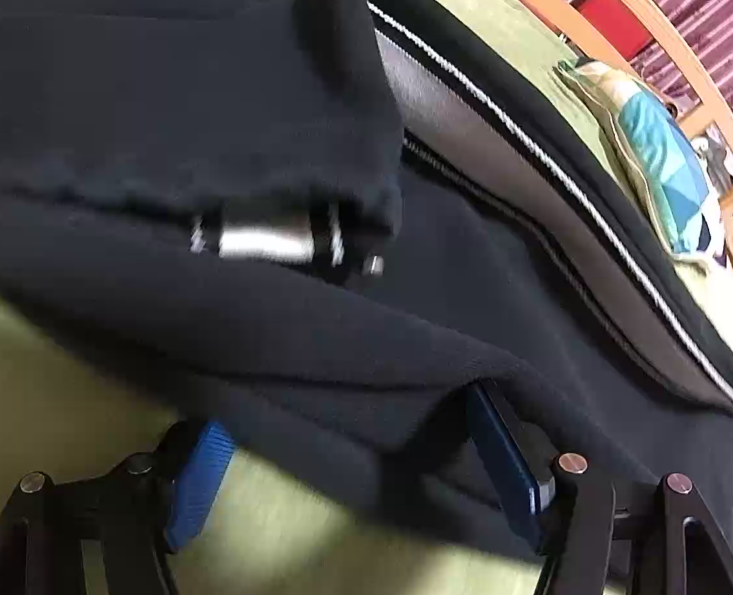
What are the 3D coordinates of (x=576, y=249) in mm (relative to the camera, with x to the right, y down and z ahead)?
(93, -21, 158)

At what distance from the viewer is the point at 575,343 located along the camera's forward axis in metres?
0.172

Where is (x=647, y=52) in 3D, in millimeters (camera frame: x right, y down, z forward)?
(1482, -1256, 1391)

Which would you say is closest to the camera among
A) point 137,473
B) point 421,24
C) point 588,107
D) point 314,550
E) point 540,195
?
point 137,473

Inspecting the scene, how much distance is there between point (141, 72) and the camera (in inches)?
4.08

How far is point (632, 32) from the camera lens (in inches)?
47.89

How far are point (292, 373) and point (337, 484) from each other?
36 millimetres

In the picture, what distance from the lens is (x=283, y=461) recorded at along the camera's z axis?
0.099 m

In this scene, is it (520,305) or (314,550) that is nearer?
(314,550)

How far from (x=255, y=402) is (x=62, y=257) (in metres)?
0.062

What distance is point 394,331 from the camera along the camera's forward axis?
10.1 cm

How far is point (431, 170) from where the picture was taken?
15.9cm

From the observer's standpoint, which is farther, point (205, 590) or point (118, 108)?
point (118, 108)

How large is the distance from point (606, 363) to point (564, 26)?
2.462ft

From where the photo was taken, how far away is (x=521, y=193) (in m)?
0.152

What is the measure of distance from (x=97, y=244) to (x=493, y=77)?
140mm

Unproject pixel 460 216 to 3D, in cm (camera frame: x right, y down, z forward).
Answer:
(3.8, -3.3, 15.6)

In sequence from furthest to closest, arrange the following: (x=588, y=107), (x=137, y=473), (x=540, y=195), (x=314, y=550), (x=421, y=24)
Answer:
(x=588, y=107) → (x=540, y=195) → (x=421, y=24) → (x=314, y=550) → (x=137, y=473)

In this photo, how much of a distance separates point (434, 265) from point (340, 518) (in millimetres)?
92

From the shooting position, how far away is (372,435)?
10.8 centimetres

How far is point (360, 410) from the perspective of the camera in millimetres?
106

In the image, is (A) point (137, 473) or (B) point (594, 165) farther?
(B) point (594, 165)
